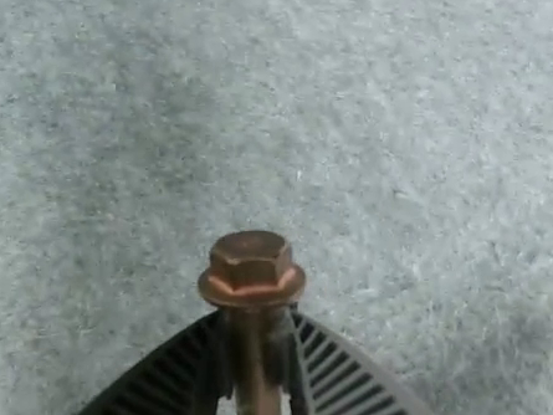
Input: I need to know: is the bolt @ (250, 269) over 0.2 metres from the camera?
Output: No
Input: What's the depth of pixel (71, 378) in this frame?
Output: ~0.269 metres
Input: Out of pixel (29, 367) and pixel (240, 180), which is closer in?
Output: Pixel (29, 367)
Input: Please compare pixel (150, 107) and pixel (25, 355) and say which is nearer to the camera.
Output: Pixel (25, 355)
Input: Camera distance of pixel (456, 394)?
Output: ~0.304 metres
